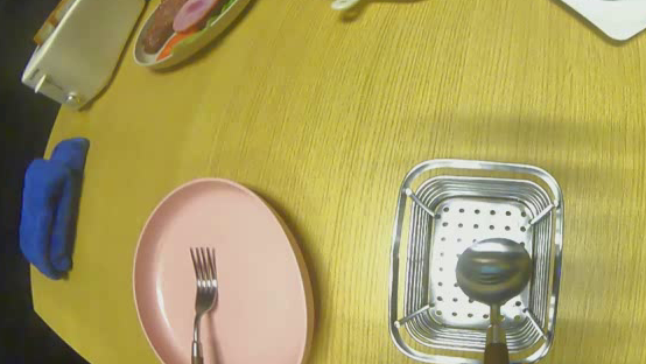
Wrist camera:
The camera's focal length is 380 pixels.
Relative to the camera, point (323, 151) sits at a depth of 32 centimetres.
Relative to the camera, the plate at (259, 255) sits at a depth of 31 centimetres.
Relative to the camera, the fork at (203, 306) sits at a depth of 32 centimetres.
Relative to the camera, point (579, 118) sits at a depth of 23 centimetres.
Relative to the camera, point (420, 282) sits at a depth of 24 centimetres.
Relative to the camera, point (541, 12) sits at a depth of 27 centimetres.
